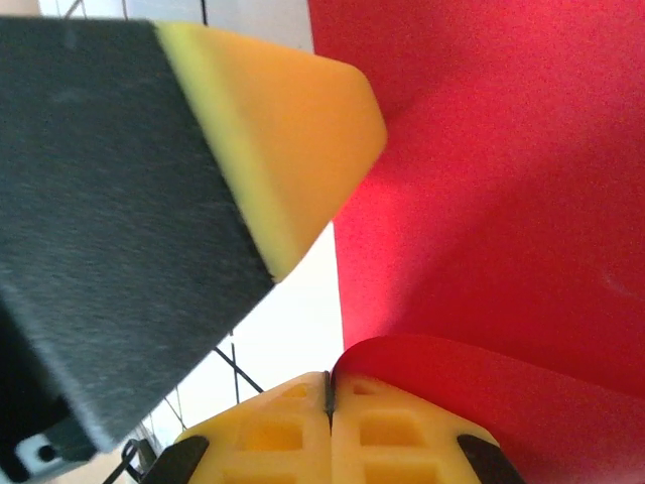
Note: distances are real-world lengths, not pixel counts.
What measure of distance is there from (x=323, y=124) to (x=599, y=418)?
65 millimetres

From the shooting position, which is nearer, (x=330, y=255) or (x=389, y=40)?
(x=389, y=40)

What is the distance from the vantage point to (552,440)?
67 mm

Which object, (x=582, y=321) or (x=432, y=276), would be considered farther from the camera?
(x=432, y=276)

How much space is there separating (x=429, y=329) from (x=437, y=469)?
40 mm

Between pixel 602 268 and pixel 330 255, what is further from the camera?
pixel 330 255

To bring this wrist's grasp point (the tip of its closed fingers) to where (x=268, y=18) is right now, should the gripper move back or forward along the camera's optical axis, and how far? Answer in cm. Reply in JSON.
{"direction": "forward", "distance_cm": 2.5}

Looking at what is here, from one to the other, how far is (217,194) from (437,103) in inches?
2.10

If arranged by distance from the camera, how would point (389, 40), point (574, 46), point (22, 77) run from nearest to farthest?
point (22, 77), point (574, 46), point (389, 40)

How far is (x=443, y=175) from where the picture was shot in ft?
0.271

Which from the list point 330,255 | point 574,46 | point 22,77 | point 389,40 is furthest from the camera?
point 330,255

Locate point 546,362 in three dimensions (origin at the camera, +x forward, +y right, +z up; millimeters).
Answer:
(73, 42, -22)

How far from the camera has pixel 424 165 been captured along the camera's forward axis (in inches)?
3.37

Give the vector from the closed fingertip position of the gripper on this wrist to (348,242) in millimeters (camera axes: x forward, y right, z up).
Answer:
(17, 5, 35)

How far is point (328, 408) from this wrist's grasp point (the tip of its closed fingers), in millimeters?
22

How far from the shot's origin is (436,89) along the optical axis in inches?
3.14

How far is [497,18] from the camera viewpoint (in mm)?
68

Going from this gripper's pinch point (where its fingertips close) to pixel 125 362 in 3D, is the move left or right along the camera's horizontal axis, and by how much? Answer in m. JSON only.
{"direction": "left", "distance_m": 0.025}

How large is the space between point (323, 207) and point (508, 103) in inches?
1.56

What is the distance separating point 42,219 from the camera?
4.1 centimetres

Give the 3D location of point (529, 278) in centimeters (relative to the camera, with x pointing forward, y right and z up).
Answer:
(7.3, 3.8, -0.6)

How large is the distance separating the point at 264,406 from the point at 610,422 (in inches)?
2.27

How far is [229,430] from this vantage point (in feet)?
0.216

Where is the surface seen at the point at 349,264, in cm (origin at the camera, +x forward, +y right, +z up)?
(11.1, 0.8, -0.5)

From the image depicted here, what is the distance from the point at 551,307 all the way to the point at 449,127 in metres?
0.039

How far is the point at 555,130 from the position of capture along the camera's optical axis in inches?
2.54

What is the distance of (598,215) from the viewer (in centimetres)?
6.2
